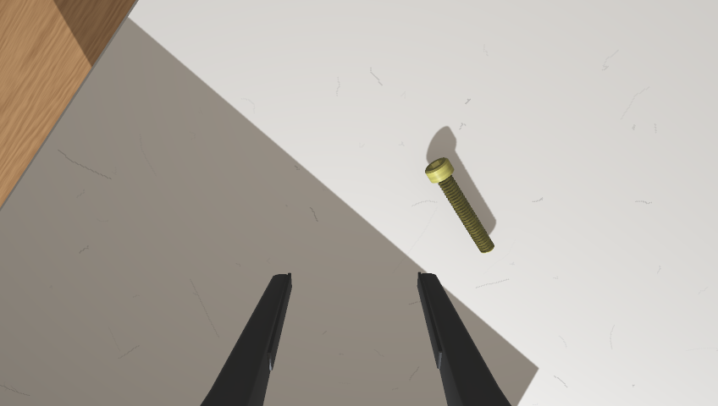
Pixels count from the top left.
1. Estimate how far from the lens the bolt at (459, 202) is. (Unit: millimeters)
~246 mm.
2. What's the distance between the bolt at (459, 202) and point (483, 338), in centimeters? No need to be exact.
~12 cm.
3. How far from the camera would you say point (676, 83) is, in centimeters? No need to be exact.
~23 cm.
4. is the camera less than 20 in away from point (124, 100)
Yes.
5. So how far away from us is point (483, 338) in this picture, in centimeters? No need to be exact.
~30 cm.
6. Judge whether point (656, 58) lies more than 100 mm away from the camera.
Yes.
